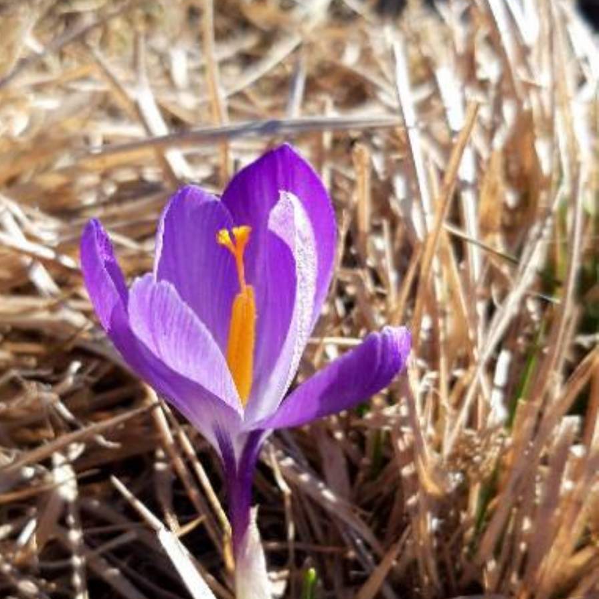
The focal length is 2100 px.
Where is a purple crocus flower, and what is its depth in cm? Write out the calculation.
Position in the image: (239, 312)
Opposite edges: (206, 191), (237, 552)
Span in the image = sqrt((237 - 206)^2 + (552 - 191)^2) = 362 px
Real span: about 4.8 cm
Depth = focal length * real span / span in the image = 2100 * 4.8 / 362 = 27.8 cm
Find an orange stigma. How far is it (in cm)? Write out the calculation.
Position in the image: (239, 313)
Opposite edges: (237, 226), (244, 403)
Span in the image = sqrt((244 - 237)^2 + (403 - 226)^2) = 177 px
Real span: about 2.4 cm
Depth = focal length * real span / span in the image = 2100 * 2.4 / 177 = 28.5 cm
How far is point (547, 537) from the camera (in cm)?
32.7
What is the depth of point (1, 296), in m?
0.37
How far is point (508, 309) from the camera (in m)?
0.36
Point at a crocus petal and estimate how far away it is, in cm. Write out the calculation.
Position in the image: (282, 302)
Opposite edges: (260, 423), (293, 195)
Span in the image = sqrt((293 - 260)^2 + (423 - 195)^2) = 230 px
Real span: about 3.0 cm
Depth = focal length * real span / span in the image = 2100 * 3.0 / 230 = 27.4 cm
